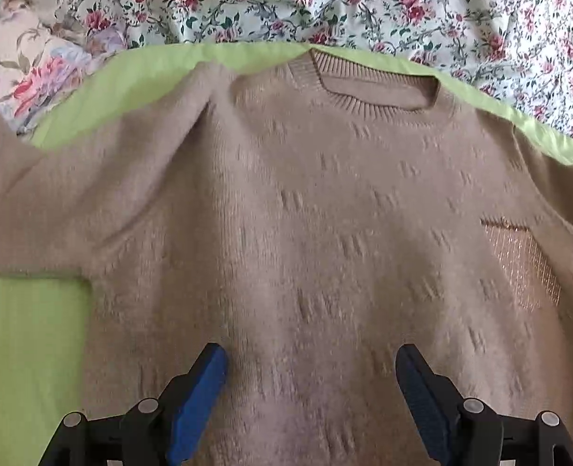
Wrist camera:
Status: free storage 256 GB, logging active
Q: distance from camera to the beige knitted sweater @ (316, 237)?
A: 16.6 cm
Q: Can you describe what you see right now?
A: A brown knitted sweater is spread out on a light green surface with floral fabric behind it, and two dark gripper fingers are at the bottom of the view.
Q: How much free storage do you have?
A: 256 GB
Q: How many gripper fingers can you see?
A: Two
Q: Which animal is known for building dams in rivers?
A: The beaver
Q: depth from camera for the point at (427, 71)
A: 32.5 cm
